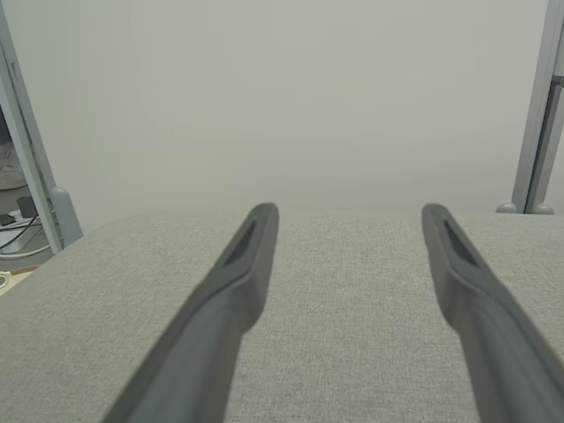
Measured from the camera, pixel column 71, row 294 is 37.0 cm away.
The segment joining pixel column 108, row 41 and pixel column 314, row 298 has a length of 65.8 cm.
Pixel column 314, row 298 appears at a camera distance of 30.8 cm.
